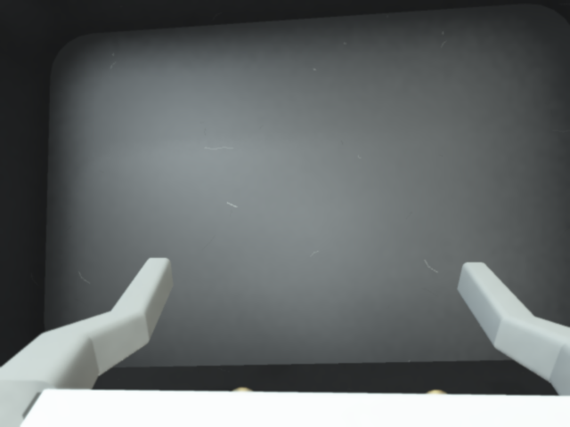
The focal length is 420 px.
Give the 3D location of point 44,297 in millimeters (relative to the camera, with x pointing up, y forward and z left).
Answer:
(-40, 198, 114)

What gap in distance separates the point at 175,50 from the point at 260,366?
0.515 ft

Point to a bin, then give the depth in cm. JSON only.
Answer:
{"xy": [287, 185], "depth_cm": 19.7}

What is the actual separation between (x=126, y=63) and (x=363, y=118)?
120mm

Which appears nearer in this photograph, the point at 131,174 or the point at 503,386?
the point at 503,386

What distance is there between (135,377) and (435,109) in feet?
0.586

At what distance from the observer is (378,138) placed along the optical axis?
0.643 feet

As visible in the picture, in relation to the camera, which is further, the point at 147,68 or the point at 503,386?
the point at 147,68

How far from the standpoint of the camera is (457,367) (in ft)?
0.567

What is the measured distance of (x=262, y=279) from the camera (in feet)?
0.633

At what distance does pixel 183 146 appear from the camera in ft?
0.662

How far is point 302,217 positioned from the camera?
19.5cm

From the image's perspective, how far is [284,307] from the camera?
0.191 metres

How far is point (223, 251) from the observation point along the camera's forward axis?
195 millimetres

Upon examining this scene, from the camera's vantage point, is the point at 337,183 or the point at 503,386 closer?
the point at 503,386

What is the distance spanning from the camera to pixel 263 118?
0.201 metres

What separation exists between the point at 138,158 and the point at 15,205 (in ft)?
0.183

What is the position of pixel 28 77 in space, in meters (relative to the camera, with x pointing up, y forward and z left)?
(0.063, 0.194, 0.119)
